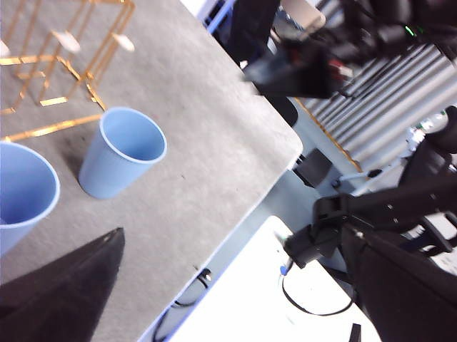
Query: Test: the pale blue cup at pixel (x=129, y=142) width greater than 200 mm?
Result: No
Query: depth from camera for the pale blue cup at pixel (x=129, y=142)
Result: About 41.7 cm
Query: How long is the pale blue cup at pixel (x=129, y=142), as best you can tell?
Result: About 11.9 cm
